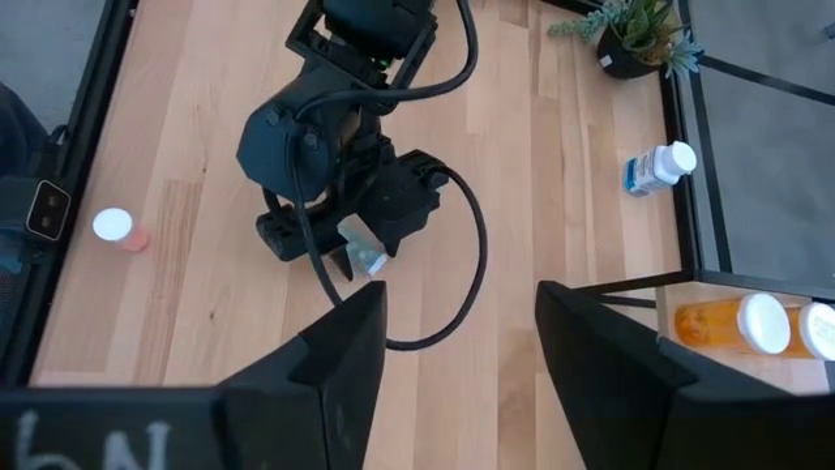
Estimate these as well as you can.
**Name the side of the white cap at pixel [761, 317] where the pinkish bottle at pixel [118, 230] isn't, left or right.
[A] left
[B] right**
[B]

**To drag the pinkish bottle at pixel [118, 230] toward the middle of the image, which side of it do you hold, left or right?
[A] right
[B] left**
[A]

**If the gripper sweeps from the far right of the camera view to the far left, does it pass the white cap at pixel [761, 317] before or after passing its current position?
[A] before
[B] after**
[A]

